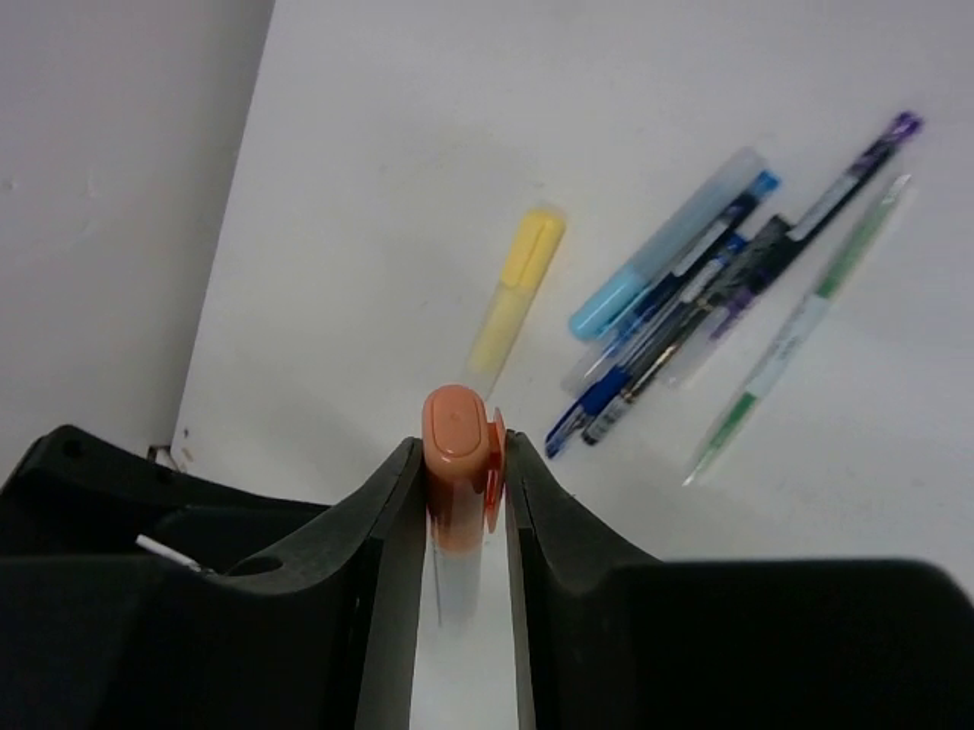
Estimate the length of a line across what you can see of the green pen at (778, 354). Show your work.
Physical size ≈ 15.5 cm
Opposite edges: (685, 484), (908, 176)
Size in pixels = √((908 − 685)² + (484 − 176)²) = 380 px
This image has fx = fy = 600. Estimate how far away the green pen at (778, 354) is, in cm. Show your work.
Distance = focal length × physical size ÷ size in pixels = 600 × 15.5 ÷ 380 = 24.5 cm
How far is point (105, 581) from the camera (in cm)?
3.3
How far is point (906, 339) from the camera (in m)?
0.23
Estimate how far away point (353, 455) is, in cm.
45.9
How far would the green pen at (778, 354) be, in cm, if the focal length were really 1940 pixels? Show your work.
Distance = focal length × physical size ÷ size in pixels = 1940 × 15.5 ÷ 380 = 79.1 cm
